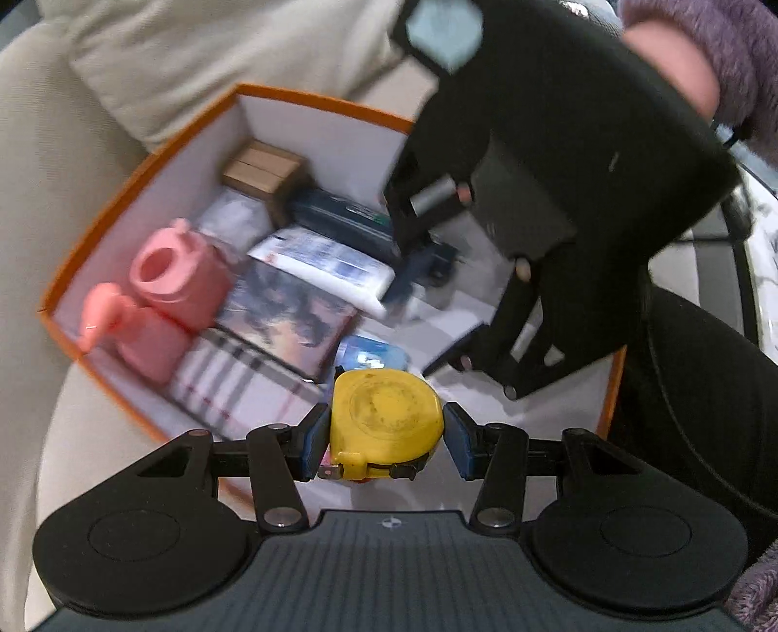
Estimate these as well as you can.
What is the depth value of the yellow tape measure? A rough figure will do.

5in

